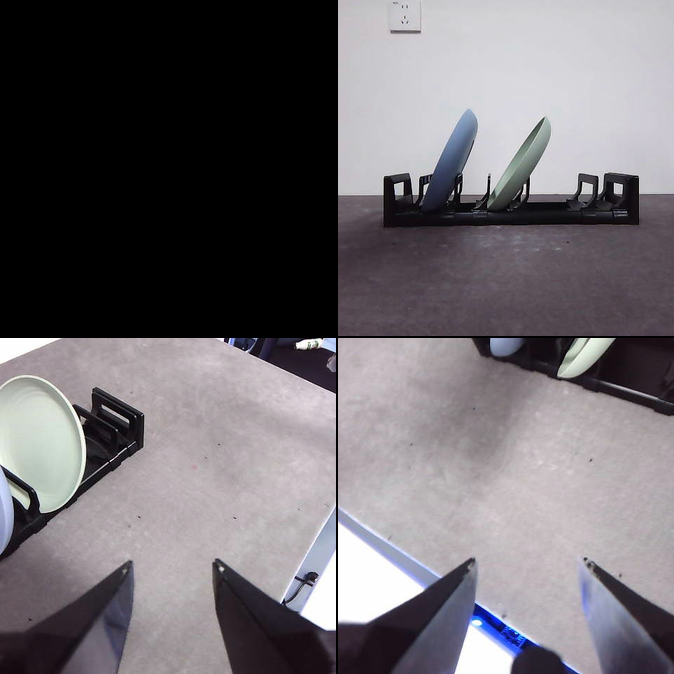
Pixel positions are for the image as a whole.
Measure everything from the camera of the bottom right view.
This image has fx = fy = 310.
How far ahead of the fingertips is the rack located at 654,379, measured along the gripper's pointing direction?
38.2 cm
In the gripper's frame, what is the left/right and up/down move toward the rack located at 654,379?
17.8 cm right; 7.6 cm up
